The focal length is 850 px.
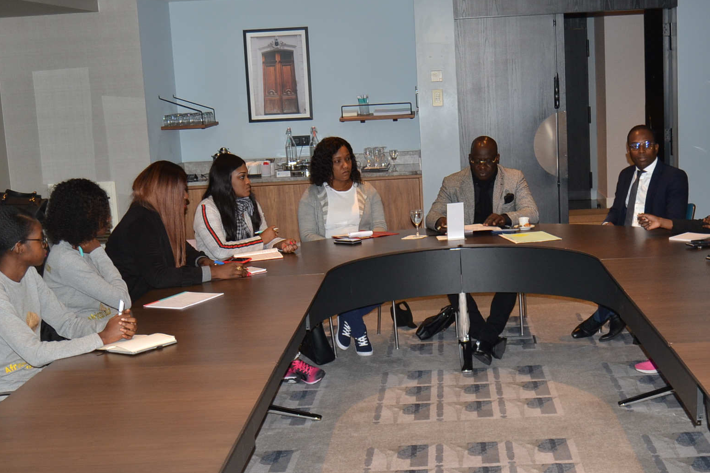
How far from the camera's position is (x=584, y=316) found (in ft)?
19.6

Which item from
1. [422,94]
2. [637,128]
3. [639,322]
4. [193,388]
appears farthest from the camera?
[422,94]

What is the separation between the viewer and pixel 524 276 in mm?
4702

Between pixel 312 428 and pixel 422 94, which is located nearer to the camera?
pixel 312 428

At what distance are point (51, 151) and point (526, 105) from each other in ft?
13.3

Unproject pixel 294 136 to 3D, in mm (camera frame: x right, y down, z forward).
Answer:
(-557, -931, 8023)

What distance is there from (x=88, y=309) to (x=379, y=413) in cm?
152

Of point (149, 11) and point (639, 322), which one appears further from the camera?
point (149, 11)

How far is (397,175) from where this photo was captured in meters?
7.52

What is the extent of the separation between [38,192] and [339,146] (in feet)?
11.0

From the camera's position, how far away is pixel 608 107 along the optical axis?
10.3 meters

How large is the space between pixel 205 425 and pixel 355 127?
5.94 m

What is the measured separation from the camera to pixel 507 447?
150 inches

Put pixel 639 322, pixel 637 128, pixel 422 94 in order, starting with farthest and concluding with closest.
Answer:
pixel 422 94
pixel 637 128
pixel 639 322

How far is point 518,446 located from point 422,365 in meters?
1.36

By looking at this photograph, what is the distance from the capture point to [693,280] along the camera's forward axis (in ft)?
11.8

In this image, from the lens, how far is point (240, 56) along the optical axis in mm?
7984

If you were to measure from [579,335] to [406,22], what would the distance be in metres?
3.71

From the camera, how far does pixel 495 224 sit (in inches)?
205

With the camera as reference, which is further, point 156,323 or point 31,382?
point 156,323

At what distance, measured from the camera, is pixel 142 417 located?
2390mm

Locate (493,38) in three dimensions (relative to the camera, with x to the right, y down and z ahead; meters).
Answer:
(1.18, -1.69, 7.32)

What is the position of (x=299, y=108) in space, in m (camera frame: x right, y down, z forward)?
(-0.51, -1.19, 8.00)
